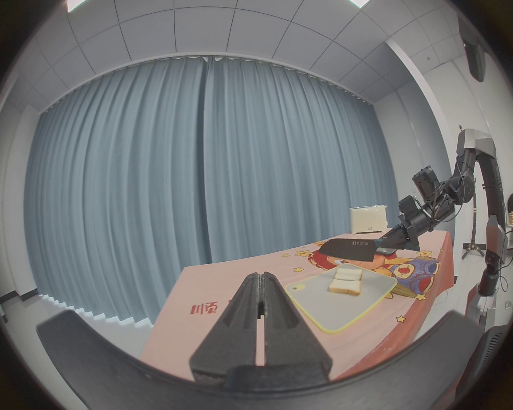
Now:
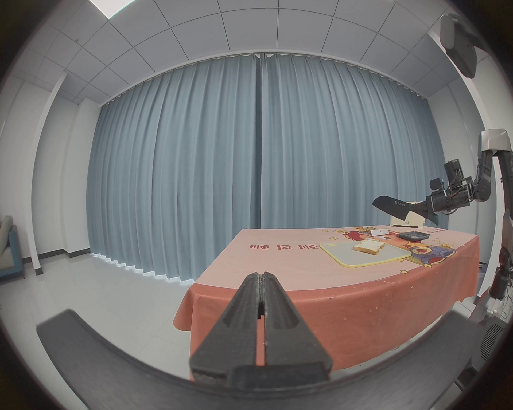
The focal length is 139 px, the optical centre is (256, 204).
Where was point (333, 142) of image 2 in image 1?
[282, 150]
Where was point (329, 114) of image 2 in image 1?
[277, 121]
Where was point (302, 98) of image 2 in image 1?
[249, 104]
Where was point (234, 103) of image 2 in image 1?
[173, 109]
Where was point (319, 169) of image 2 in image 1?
[269, 180]
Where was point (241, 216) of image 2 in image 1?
[187, 241]
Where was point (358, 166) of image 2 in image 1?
[310, 173]
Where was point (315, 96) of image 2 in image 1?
[263, 102]
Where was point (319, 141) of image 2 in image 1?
[268, 149]
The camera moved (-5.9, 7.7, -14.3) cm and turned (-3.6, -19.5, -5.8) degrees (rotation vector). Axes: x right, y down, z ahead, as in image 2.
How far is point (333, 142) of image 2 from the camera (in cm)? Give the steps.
In image 1: (282, 150)
Lens distortion: too large to triangulate
Estimated depth ≈ 123.0 cm
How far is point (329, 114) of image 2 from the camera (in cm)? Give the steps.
In image 1: (277, 121)
Lens distortion: too large to triangulate
Estimated depth ≈ 122.8 cm
